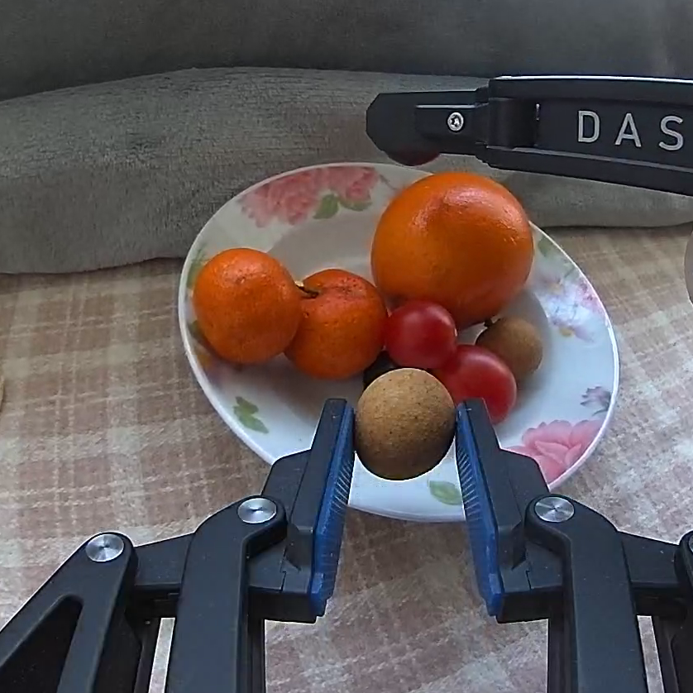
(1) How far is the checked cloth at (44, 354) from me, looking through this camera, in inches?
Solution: 6.6 inches or so.
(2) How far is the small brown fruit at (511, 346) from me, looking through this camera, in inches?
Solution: 7.7 inches or so.
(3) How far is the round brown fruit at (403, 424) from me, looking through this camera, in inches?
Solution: 4.4 inches or so.
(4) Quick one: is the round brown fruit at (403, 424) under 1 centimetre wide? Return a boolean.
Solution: False
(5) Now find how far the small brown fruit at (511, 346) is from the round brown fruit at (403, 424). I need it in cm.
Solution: Estimated: 9.3 centimetres.
